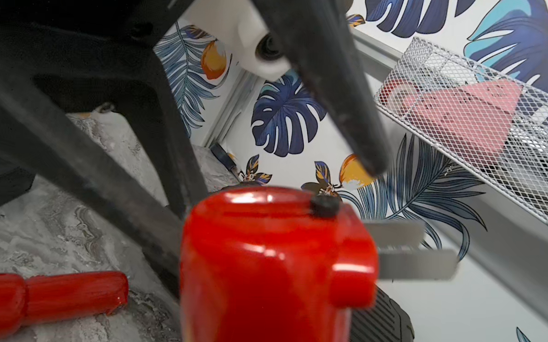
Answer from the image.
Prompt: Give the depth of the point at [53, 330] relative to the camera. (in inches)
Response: 10.3 in

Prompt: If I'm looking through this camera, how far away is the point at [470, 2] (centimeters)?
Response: 52.8 cm

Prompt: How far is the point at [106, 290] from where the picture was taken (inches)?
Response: 11.3 in

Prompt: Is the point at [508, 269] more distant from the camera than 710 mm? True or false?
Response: False

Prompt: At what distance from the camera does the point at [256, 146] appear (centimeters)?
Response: 84.2 cm

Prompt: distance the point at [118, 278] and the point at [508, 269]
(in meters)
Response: 0.529 m

